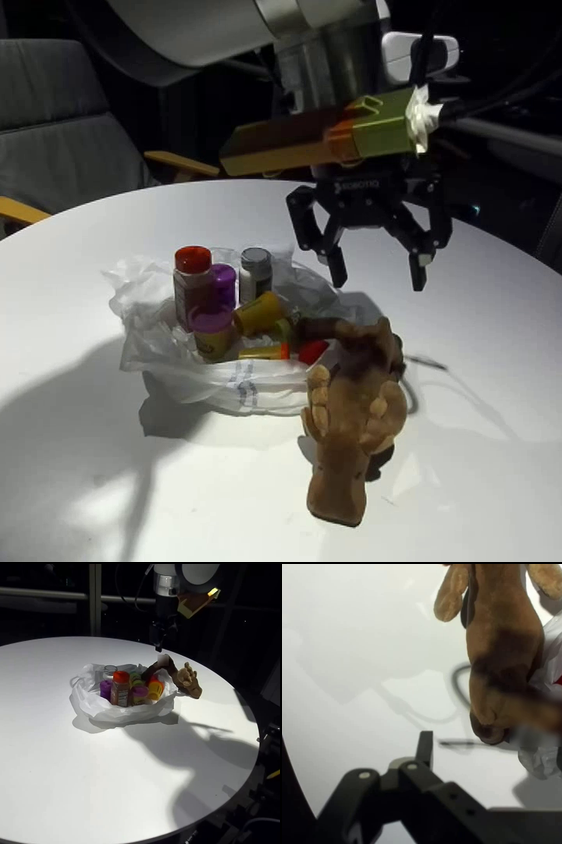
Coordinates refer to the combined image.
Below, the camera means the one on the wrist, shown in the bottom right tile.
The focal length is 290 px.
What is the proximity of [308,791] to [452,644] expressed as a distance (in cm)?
38.9

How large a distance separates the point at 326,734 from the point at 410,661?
19.5 centimetres

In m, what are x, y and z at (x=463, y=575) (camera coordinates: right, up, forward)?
(0.031, 0.095, 0.211)

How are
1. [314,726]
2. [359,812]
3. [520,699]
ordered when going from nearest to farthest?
1. [359,812]
2. [520,699]
3. [314,726]

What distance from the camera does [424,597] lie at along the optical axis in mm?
297

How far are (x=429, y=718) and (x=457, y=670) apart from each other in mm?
75

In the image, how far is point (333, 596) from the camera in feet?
1.125

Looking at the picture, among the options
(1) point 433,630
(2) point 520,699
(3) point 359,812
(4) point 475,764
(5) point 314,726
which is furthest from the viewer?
(5) point 314,726

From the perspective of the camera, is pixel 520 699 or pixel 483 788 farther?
pixel 483 788

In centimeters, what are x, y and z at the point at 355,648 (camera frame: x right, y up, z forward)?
(-8.1, 6.8, 35.9)

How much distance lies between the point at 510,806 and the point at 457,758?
9.2cm

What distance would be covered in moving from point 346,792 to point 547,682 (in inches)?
6.70

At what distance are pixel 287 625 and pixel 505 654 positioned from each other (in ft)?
1.006

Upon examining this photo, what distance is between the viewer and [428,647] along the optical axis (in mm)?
317

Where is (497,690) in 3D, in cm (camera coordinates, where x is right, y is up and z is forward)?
(5.4, 1.0, 20.2)

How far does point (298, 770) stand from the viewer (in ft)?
1.676

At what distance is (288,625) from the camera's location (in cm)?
39.0

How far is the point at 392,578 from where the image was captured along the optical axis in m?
0.303

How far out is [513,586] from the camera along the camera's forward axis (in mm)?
202

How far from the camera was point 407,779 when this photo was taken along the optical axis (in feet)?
0.366

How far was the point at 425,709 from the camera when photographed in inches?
13.87

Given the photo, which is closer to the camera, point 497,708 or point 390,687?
point 497,708

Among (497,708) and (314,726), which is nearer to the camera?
(497,708)
